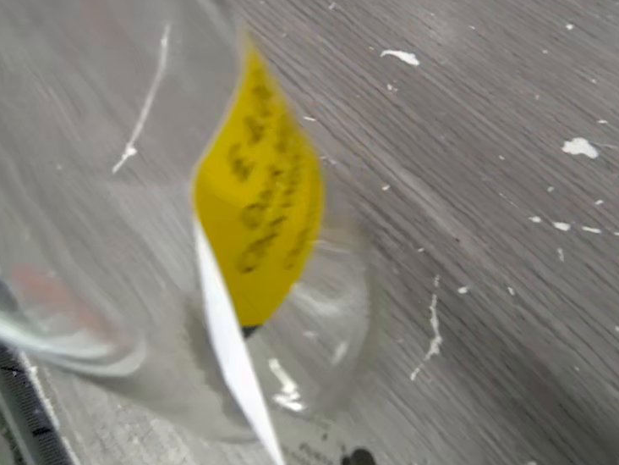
The spot at pixel column 473, row 273 appears at a camera distance of 18.3 centimeters.
The spot at pixel column 452, row 290 appears at a camera distance of 18.3 centimeters.
The spot at pixel column 426, row 309 appears at a camera distance of 18.3 centimeters.
